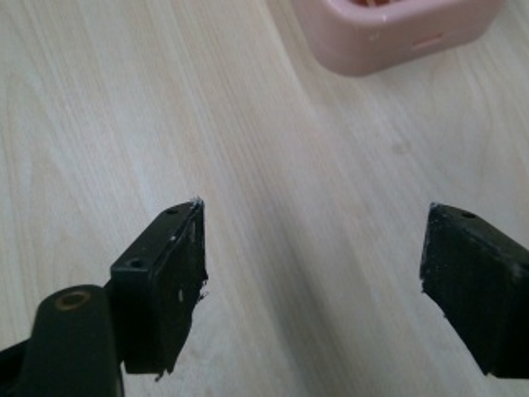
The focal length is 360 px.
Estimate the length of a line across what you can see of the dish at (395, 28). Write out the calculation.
Real size ≈ 7.7 cm
Edges: (306, 38), (478, 38)
Size in pixels = 478 - 306 = 172 px
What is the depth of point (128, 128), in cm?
15.7
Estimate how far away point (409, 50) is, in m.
0.15
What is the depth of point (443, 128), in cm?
15.3
